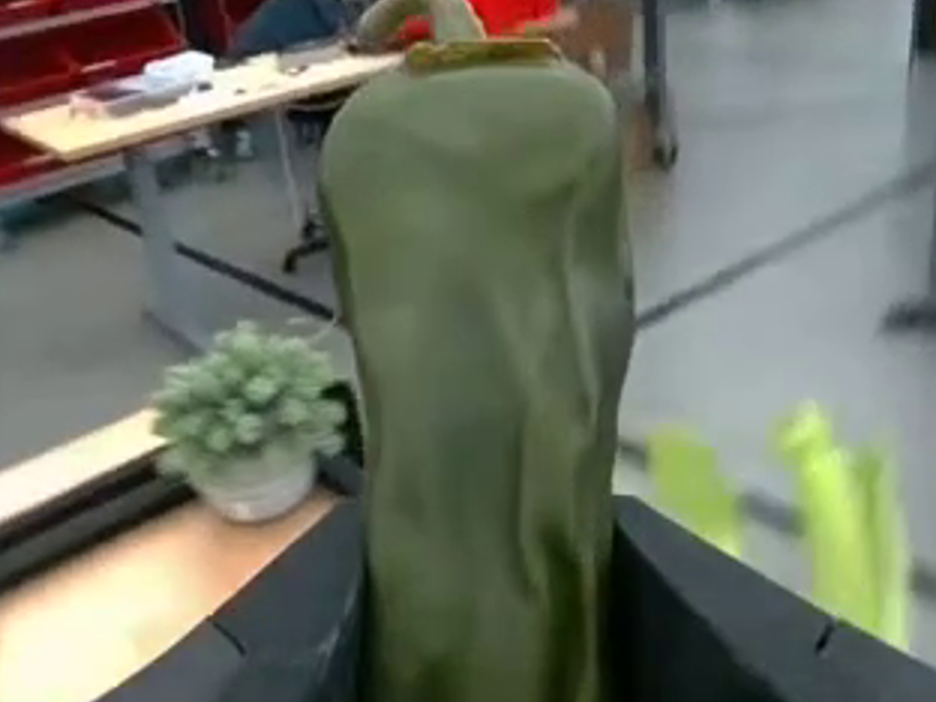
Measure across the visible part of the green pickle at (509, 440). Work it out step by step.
Real size ≈ 2.4 cm
Endpoints: (368, 446), (616, 436)
Apparent size = √((616 - 368)² + (446 - 436)²) = 248 px
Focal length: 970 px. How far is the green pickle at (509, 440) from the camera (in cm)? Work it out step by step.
Depth = focal length · real size / apparent size = 970 · 2.4 / 248 = 9.4 cm
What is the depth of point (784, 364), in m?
2.473
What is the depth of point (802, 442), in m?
0.351
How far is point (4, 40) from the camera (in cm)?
398.5
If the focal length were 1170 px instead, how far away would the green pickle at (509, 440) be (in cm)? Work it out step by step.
Depth = focal length · real size / apparent size = 1170 · 2.4 / 248 = 11.3 cm
